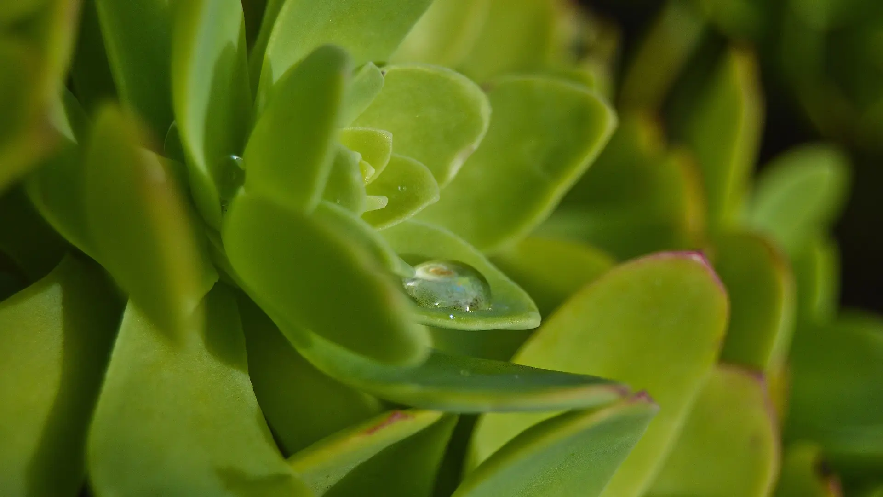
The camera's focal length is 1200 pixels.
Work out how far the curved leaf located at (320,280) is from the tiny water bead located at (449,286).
1.1 cm
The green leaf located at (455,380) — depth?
6.1 cm
